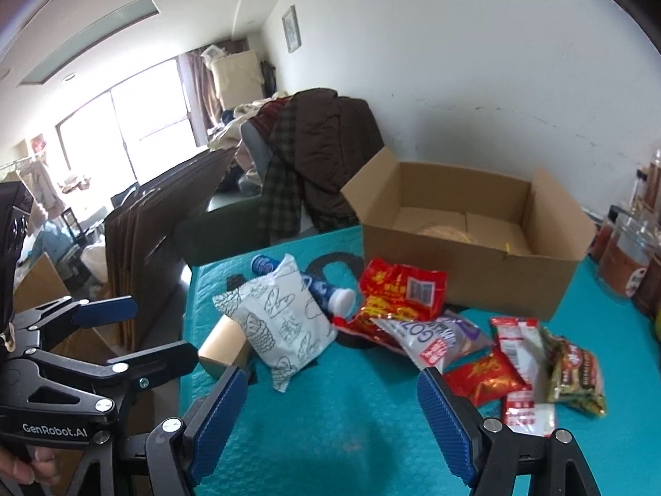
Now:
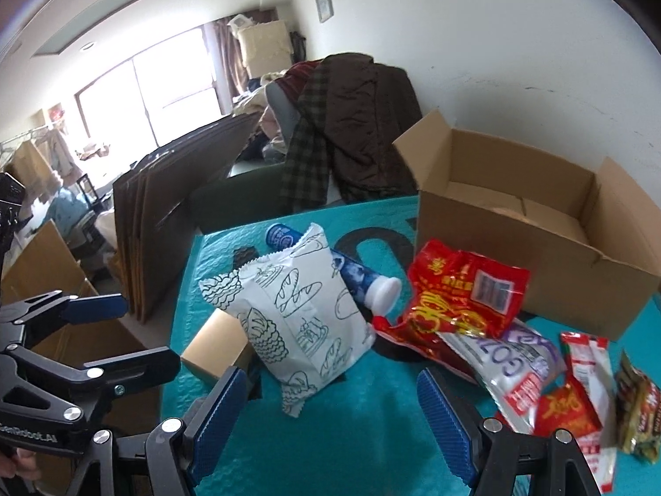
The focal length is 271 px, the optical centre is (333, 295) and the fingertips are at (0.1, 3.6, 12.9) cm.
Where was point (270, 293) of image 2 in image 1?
[261, 302]
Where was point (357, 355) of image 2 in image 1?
[324, 345]
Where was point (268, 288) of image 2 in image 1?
[259, 300]
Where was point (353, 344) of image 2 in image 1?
[320, 337]
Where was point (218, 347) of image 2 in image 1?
[225, 343]
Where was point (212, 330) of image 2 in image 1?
[221, 331]
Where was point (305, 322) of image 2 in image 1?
[285, 320]
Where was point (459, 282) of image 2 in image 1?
[396, 287]
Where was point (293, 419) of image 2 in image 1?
[282, 394]
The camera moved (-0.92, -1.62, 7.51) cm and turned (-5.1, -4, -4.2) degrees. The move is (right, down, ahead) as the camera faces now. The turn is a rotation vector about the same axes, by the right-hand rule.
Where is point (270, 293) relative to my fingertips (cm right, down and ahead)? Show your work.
Same point in image 1: (261, 302)
Lens distortion: small
Without the rotation = (261, 302) rotated by (5.1, 4, 4.2) degrees = (281, 273)
Parallax in y = 273 - 293 = -20 px
Pixels from centre = 273 - 295 = -22 px
Depth = (focal length * move down - pixels from centre * move ahead) / parallax = (271 * (-1.62) - (-22) * 7.51) / (-20) = (-439.02 - (-165.22)) / (-20) = -273.8 / (-20) = 13.7 cm
Right of the camera = (x - centre x) * depth / focal length = (270 - 333) * 13.7 / 271 = -3.2 cm
Down from the camera = (y - centre y) * depth / focal length = (293 - 295) * 13.7 / 271 = -0.1 cm
From the fingertips = (right, down, depth) - fingertips = (-3.2, -0.1, 13.7) - (0.1, 3.6, 12.9) = (-3.3, -3.7, 0.8) cm
If I closed now, would that point be between the fingertips? no
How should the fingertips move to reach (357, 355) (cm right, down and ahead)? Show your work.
Same point in image 1: (324, 345)
Lens distortion: small
Without the rotation = (324, 345) rotated by (5.1, 4, 4.2) degrees = (340, 320)
Parallax in y = 320 - 355 = -35 px
Pixels from centre = 320 - 295 = 25 px
Depth = (focal length * move down - pixels from centre * move ahead) / parallax = (271 * (-1.62) - 25 * 7.51) / (-35) = (-439.02 - 187.75) / (-35) = -626.77 / (-35) = 17.9 cm
Right of the camera = (x - centre x) * depth / focal length = (357 - 333) * 17.9 / 271 = 1.6 cm
Down from the camera = (y - centre y) * depth / focal length = (355 - 295) * 17.9 / 271 = 4.0 cm
From the fingertips = (right, down, depth) - fingertips = (1.6, 4.0, 17.9) - (0.1, 3.6, 12.9) = (1.5, 0.4, 5.0) cm
If I closed now, would that point be between the fingertips? no
